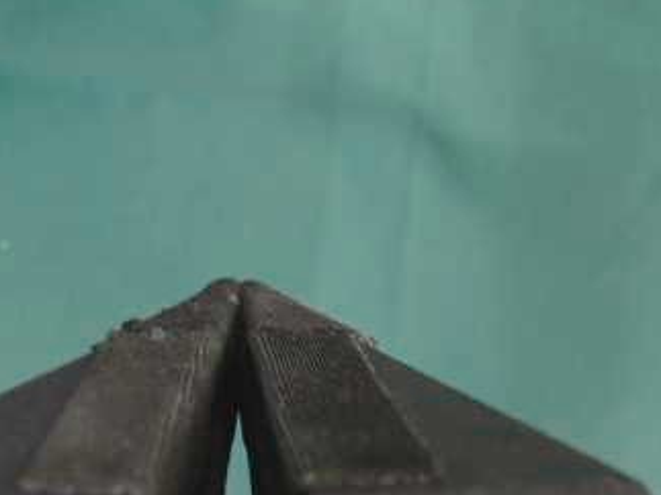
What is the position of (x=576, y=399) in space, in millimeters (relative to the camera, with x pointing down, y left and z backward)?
(55, -87, -473)

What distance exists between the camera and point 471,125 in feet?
1.550

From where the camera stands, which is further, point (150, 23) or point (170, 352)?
point (150, 23)

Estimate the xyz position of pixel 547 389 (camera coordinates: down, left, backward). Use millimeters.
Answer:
(51, -77, -471)

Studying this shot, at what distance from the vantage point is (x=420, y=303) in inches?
18.27

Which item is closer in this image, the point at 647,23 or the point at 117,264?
the point at 117,264

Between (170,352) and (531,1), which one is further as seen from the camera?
(531,1)

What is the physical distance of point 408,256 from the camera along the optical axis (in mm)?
464

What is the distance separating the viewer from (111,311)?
0.441 m

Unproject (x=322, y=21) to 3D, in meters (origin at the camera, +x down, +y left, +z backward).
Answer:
(-0.080, 0.003, -0.464)

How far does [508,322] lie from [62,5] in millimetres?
192

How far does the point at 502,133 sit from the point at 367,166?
0.051 meters

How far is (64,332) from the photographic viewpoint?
0.437m

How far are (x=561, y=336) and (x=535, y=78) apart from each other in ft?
0.306

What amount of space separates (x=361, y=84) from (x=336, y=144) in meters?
0.023

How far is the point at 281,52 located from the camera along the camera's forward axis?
0.460 metres

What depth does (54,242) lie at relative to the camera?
0.439 m

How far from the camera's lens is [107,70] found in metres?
0.447

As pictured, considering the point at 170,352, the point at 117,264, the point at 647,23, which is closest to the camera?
the point at 170,352

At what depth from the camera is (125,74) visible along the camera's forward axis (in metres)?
0.448

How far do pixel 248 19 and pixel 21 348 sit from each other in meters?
0.139

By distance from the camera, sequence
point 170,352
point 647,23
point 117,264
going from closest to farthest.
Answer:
point 170,352 < point 117,264 < point 647,23

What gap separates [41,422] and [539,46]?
40.7 cm
